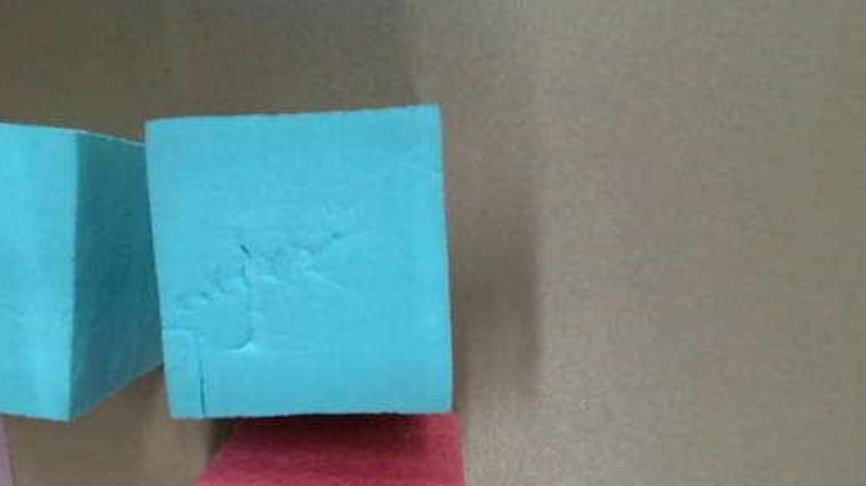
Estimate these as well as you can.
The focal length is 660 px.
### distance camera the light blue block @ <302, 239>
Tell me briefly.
Along the camera's viewing axis, the light blue block @ <302, 239> is 13 cm out.

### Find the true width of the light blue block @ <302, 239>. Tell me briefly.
The light blue block @ <302, 239> has a width of 6 cm.

